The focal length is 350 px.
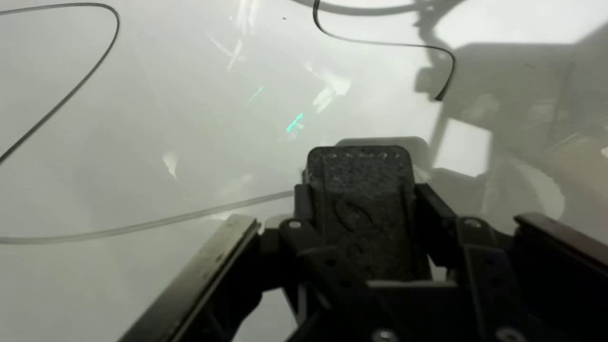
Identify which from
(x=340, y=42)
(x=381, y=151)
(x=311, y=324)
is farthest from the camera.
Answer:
(x=340, y=42)

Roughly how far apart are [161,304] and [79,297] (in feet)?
0.31

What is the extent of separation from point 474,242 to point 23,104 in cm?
23.3

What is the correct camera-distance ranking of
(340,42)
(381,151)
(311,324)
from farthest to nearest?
(340,42), (381,151), (311,324)

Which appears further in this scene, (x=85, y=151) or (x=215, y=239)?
(x=85, y=151)

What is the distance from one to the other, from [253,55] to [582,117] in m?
0.22

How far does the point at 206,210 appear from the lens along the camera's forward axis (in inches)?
6.92

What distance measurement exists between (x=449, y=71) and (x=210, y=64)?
0.519 ft

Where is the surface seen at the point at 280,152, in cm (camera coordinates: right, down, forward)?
(-1.3, -1.0, 19.5)

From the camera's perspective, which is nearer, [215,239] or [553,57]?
[215,239]

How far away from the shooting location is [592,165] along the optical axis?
0.21 metres

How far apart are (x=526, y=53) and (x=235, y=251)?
10.08 inches

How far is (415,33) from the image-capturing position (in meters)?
0.25

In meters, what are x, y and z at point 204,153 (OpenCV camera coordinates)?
(-0.054, -0.010, 0.190)

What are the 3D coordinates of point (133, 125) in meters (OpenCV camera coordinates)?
(-0.095, -0.025, 0.194)

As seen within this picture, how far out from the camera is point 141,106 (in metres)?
0.20

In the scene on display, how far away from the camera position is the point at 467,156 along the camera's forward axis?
20.6 cm

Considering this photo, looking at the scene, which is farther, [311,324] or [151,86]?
[151,86]

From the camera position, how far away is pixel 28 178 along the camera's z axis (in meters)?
0.17

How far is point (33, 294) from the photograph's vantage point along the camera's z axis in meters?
0.15

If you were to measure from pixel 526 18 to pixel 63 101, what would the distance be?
0.33 m

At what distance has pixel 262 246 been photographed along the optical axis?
4.66 inches

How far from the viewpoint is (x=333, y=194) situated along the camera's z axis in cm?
15.1
